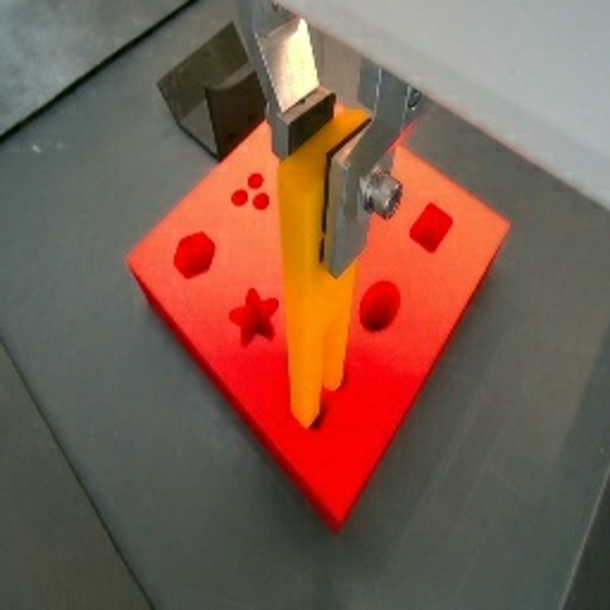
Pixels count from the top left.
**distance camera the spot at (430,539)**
0.262 m

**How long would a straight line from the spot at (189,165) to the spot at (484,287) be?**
0.322 m

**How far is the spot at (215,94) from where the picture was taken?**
0.367 m

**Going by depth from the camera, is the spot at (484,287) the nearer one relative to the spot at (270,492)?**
No

